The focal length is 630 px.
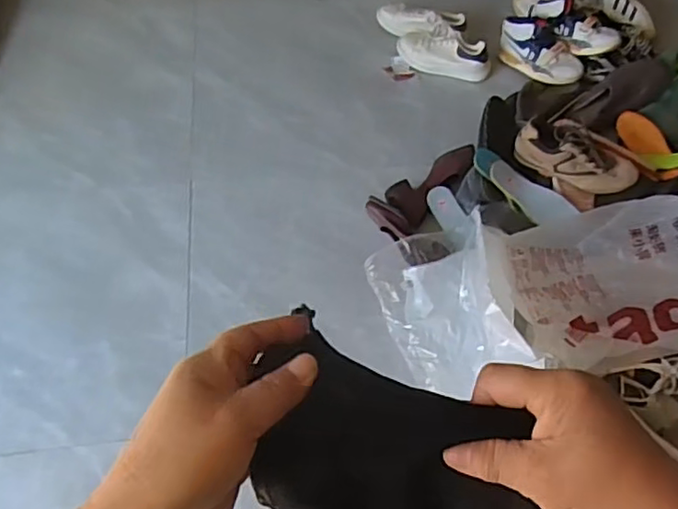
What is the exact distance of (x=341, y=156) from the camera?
1.49 meters

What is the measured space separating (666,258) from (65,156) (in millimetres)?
1322

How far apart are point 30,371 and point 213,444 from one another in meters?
1.19

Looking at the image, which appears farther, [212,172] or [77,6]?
[77,6]

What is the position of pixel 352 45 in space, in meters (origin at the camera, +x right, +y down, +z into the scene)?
(0.039, -0.540, 1.629)

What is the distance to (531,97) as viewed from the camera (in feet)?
4.95

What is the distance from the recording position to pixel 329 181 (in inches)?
57.26

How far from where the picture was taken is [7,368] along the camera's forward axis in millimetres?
1316

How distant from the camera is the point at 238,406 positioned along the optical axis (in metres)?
0.29

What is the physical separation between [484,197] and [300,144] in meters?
0.46

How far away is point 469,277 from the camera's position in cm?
122.6

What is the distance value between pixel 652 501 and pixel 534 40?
1.43 m

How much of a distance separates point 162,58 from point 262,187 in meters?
0.46

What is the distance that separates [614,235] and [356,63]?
78.8 cm

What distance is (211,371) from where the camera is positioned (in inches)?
12.27

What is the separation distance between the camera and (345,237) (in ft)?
4.53

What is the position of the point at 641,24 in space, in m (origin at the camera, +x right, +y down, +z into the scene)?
(0.766, -0.582, 1.524)

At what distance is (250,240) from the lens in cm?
141.9

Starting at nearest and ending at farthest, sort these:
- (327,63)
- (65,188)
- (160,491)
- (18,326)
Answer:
1. (160,491)
2. (18,326)
3. (65,188)
4. (327,63)

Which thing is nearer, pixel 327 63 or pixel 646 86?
pixel 646 86

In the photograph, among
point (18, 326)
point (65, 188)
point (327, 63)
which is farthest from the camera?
point (327, 63)

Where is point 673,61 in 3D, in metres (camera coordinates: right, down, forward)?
(0.795, -0.459, 1.424)

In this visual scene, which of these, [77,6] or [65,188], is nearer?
[65,188]
